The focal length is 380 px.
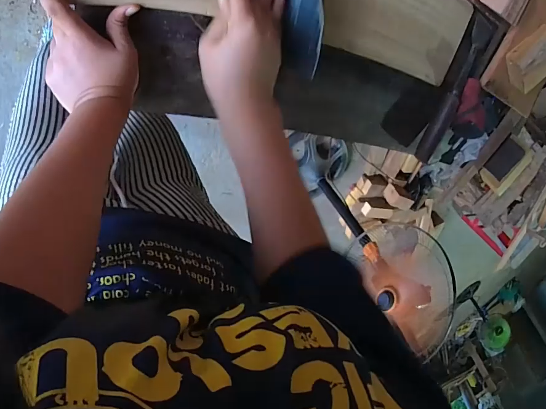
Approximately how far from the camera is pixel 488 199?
1483 millimetres

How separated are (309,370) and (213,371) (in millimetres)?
53

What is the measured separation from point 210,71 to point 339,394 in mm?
283

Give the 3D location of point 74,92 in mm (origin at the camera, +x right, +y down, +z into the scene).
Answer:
(-181, -111, 311)

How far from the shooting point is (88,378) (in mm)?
117

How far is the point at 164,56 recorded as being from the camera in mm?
355

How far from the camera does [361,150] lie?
168.5 cm

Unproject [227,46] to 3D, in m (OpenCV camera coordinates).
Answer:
(-0.035, -0.141, 0.315)

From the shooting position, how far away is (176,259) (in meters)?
0.320

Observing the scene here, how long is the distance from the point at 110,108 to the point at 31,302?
0.193 metres

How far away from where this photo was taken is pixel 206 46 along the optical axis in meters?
0.324

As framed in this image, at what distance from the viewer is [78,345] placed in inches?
5.17

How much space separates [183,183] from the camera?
1.830ft

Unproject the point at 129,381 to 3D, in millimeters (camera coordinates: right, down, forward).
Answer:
(-51, 66, 122)

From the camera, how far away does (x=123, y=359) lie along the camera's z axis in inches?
5.26
